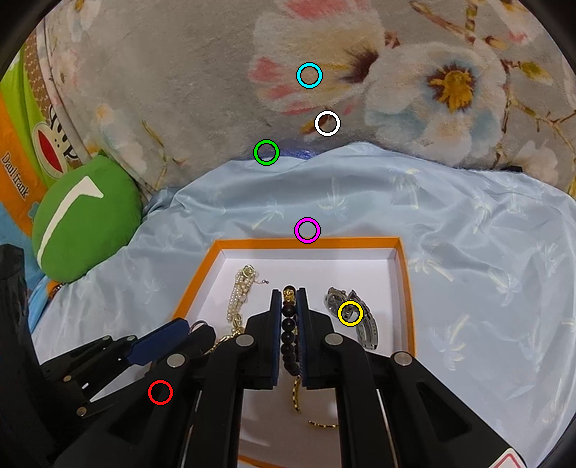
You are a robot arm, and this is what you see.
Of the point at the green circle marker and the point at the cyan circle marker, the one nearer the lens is the point at the cyan circle marker.
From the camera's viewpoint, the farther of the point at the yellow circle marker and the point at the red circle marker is the point at the yellow circle marker.
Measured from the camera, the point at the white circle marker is 10.7 inches away.
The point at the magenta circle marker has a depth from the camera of 10.1 inches.
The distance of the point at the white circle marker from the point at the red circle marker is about 12.6 inches.
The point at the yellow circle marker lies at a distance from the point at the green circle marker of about 10.6 inches.
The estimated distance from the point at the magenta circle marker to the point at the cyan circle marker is 7.7 inches.
